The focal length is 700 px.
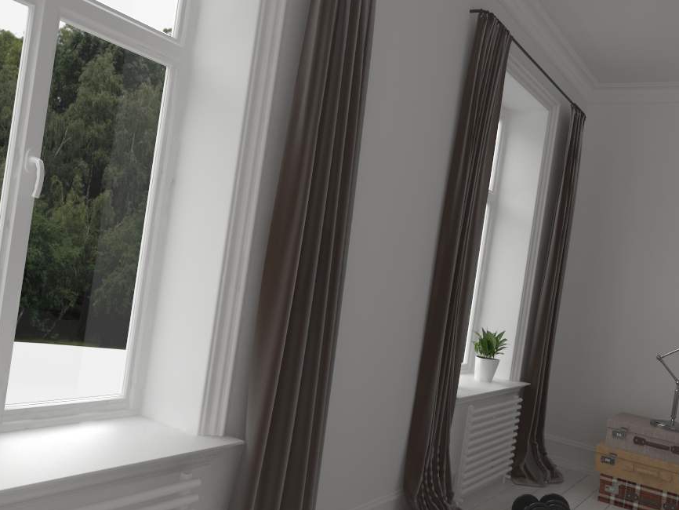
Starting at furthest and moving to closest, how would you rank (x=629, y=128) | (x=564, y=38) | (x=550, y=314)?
(x=629, y=128), (x=550, y=314), (x=564, y=38)

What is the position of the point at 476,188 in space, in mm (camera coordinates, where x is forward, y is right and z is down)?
(3764, 735, -356)

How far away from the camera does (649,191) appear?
5.36 metres

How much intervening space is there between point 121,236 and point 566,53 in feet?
12.1

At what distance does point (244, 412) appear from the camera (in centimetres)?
244

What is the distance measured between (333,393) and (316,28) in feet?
4.78

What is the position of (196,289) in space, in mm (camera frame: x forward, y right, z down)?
(2355, -487, 116)

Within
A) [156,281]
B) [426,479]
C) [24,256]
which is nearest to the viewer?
[24,256]

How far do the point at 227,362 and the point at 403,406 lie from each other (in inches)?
55.6

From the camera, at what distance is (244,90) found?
232 centimetres

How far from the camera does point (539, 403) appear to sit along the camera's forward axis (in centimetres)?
505

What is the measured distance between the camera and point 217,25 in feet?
7.92

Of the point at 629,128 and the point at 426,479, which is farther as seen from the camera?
the point at 629,128

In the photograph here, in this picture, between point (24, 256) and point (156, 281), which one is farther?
point (156, 281)

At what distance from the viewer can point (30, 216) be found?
2035 mm

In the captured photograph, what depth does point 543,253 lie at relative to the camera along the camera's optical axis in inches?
203

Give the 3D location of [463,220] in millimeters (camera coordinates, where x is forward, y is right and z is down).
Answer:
(3722, 661, -185)

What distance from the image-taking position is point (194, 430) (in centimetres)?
230

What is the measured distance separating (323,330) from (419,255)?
1110 mm

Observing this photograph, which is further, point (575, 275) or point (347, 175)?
point (575, 275)

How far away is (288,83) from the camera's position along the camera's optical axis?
2441mm

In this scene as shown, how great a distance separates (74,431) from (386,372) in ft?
5.15

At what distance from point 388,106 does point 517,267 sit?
2.35 meters
